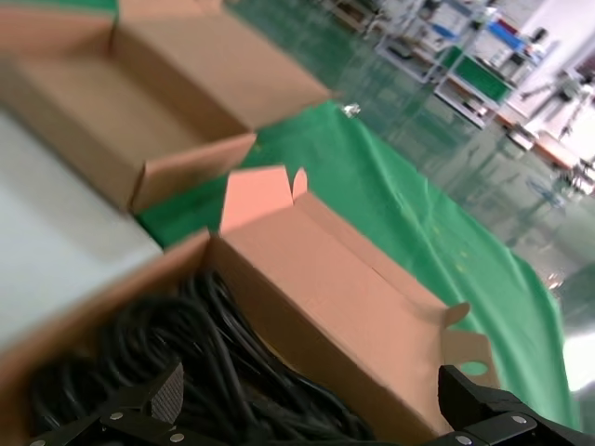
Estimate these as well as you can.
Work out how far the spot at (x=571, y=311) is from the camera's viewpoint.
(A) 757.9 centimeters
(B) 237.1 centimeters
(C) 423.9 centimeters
(B) 237.1 centimeters

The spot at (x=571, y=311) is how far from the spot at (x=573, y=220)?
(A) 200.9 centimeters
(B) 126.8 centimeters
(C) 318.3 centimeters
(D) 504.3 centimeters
(A) 200.9 centimeters

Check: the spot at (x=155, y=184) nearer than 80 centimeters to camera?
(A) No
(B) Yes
(B) Yes

